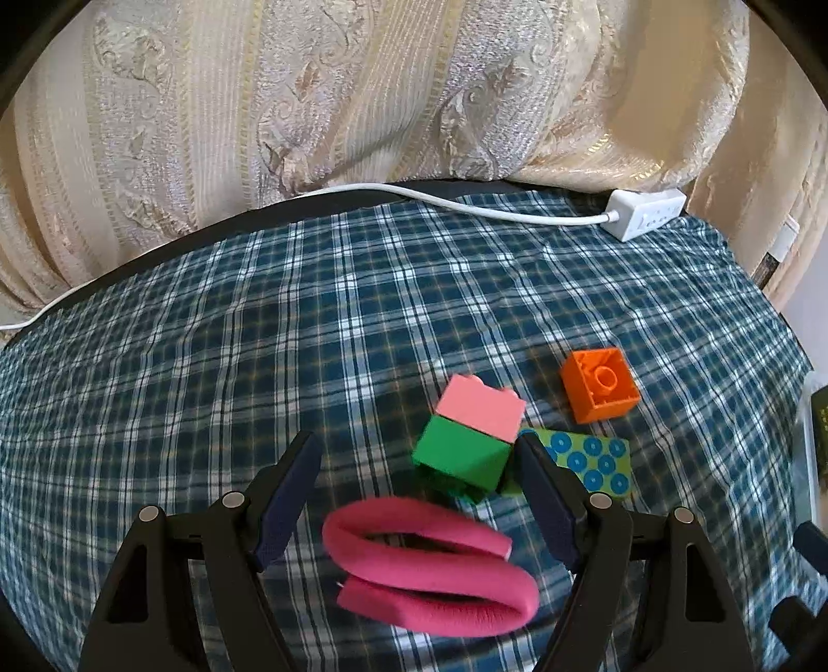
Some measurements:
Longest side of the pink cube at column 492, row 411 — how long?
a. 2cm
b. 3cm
b
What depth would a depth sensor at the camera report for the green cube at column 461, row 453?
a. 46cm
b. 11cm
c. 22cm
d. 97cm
b
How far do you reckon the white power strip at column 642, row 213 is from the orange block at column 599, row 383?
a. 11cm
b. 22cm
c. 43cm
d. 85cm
b
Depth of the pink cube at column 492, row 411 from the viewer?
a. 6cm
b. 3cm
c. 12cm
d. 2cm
c
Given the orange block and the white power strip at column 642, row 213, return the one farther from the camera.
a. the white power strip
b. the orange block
a
